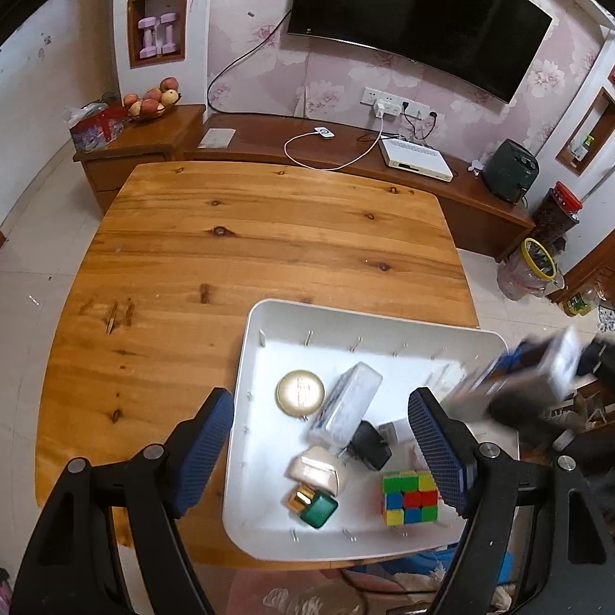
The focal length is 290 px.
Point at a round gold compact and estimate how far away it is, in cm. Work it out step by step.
Pixel: (300, 391)
Endpoints: (283, 410), (317, 376)
Size in pixels = sqrt((317 - 283)^2 + (410 - 376)^2) = 48 px
Actual size: about 5.2 cm
Depth = focal length * actual size / size in pixels = 290 * 5.2 / 48 = 31.4 cm
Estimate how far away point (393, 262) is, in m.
0.429
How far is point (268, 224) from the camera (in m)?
0.416
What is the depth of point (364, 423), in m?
0.292
